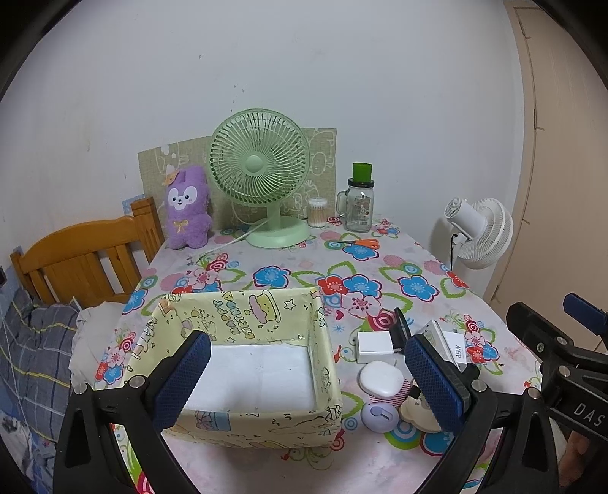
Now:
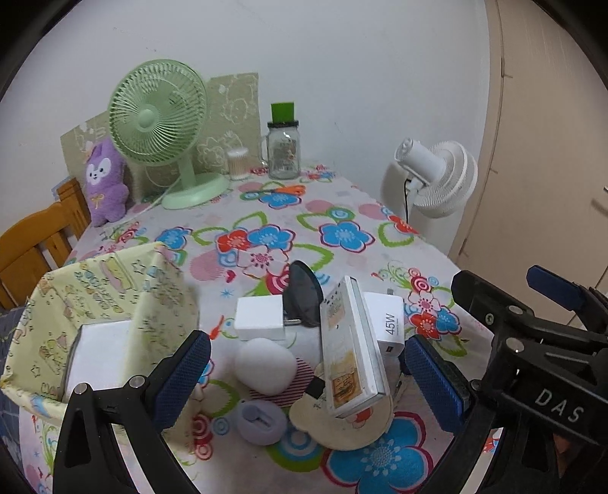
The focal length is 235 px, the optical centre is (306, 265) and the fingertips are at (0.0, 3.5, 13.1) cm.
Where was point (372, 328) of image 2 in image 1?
[452, 353]
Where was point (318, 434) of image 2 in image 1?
[419, 421]
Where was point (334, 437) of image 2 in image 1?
[429, 423]
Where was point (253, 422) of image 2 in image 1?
[379, 417]
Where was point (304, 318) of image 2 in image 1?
[405, 348]
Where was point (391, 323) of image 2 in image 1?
[459, 351]
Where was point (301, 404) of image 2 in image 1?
[407, 403]
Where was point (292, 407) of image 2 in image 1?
[401, 406]
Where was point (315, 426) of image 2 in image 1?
[417, 417]
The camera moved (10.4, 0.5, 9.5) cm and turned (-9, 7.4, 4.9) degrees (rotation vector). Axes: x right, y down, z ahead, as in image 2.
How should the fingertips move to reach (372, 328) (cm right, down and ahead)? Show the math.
In image 1: (452, 353)
Lens distortion: too large to triangulate
Depth ≈ 17.5 cm
Right of the camera ≈ 5.2 cm
Down from the camera ≈ 5.0 cm
From the fingertips = (right, down, depth) - fingertips = (5.2, 5.0, 17.5) - (0.0, 3.5, 13.1) = (5.2, 1.5, 4.4) cm
Would closing now pinch that exact spot? no
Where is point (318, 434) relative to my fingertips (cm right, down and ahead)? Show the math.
In image 1: (419, 421)
Lens distortion: too large to triangulate
Depth ≈ 14.3 cm
Right of the camera ≈ 0.9 cm
Down from the camera ≈ 12.7 cm
From the fingertips = (right, down, depth) - fingertips = (0.9, 12.7, 14.3) - (0.0, 3.5, 13.1) = (0.9, 9.2, 1.2) cm
Would closing now pinch that exact spot? no
